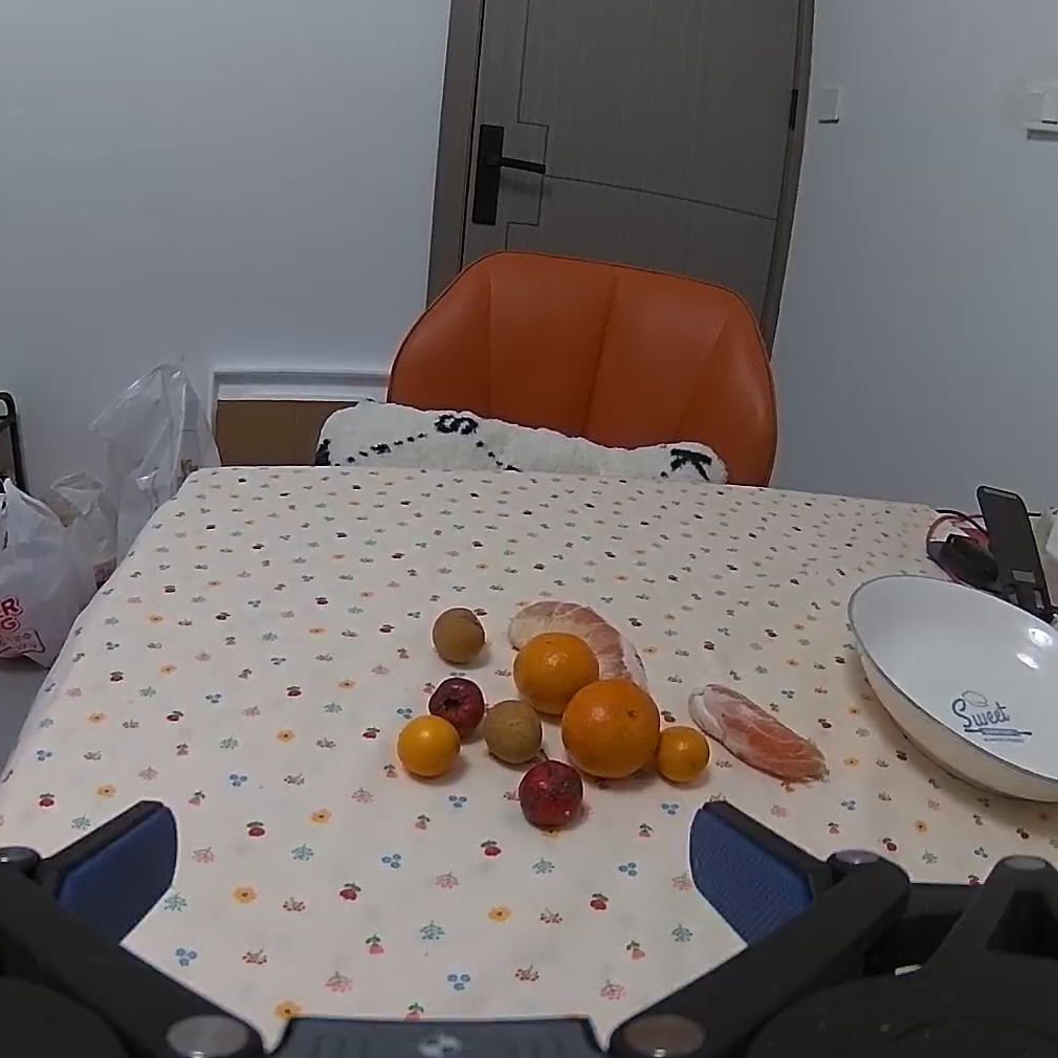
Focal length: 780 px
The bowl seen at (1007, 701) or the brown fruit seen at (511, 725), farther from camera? the bowl
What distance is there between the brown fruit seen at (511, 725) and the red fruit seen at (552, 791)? ~3.9 centimeters
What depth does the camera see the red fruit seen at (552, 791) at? ~29.1 centimeters
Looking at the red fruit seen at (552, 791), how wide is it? ~2.5 centimeters
